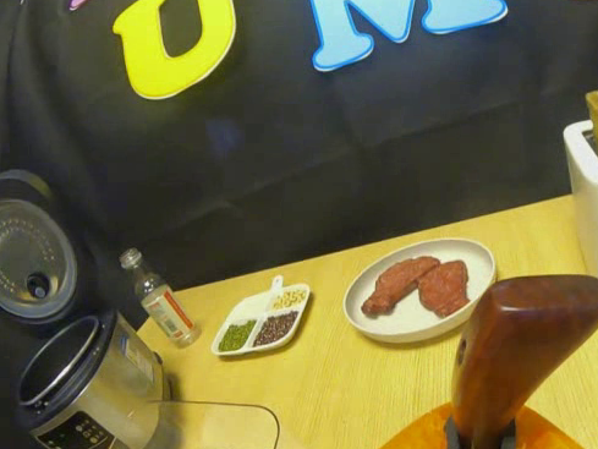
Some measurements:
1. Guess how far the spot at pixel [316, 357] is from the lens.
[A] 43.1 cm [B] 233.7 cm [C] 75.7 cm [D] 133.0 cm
[A] 43.1 cm
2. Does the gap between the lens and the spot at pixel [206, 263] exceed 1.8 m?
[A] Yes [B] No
[B] No
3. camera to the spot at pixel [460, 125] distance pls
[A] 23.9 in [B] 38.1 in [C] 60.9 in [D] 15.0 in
[A] 23.9 in
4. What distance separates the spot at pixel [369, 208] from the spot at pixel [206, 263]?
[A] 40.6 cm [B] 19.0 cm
[A] 40.6 cm
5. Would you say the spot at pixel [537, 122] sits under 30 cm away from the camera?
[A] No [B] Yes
[A] No
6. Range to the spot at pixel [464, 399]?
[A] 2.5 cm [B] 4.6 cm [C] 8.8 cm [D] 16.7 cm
[C] 8.8 cm
